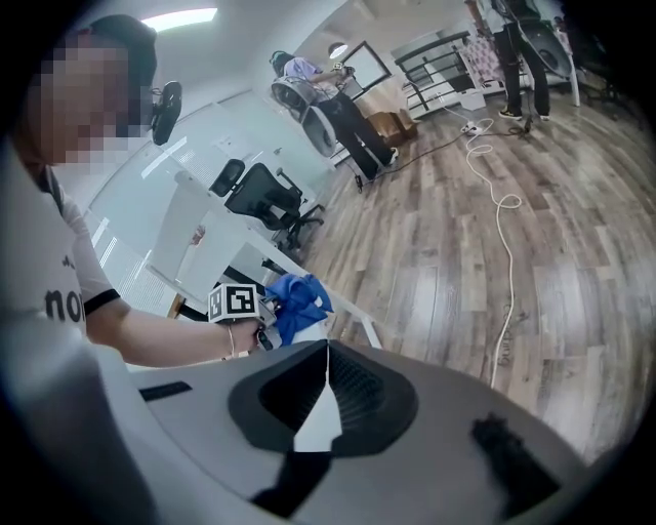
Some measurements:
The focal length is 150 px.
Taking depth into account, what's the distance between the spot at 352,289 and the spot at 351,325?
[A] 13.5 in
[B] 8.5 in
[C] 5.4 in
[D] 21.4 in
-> B
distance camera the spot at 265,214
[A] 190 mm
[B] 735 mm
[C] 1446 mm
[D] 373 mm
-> C
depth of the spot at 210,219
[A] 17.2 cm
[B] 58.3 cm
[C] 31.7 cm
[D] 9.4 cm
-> C
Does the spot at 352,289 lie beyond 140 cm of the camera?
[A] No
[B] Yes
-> A
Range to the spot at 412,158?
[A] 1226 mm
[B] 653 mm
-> A
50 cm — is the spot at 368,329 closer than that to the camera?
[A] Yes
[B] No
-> B
